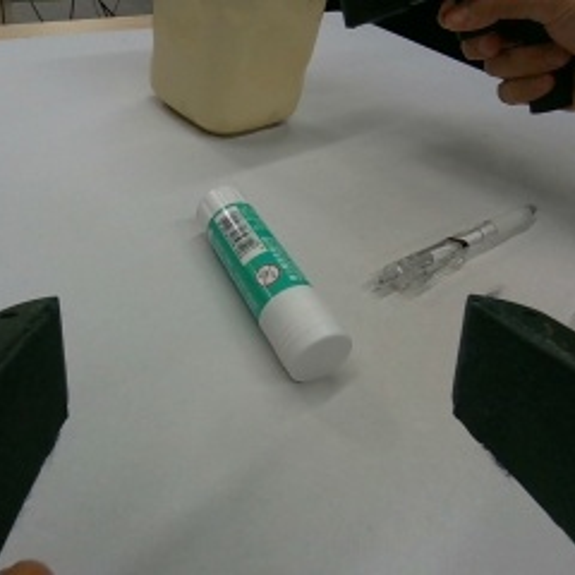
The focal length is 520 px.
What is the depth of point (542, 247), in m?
0.29
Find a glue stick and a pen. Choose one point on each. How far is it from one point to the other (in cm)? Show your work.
Glue stick: at (310, 341), depth ≈ 18.2 cm
Pen: at (413, 271), depth ≈ 24.8 cm
Difference in the image plane ≈ 6.6 cm
Depth difference = 24.8 - 18.2 = 6.6 cm
Total distance = √(difference in the image plane² + depth difference²) = √(6.6² + 6.6²) = 9.3 cm
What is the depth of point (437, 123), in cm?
41.0
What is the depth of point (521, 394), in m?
0.08
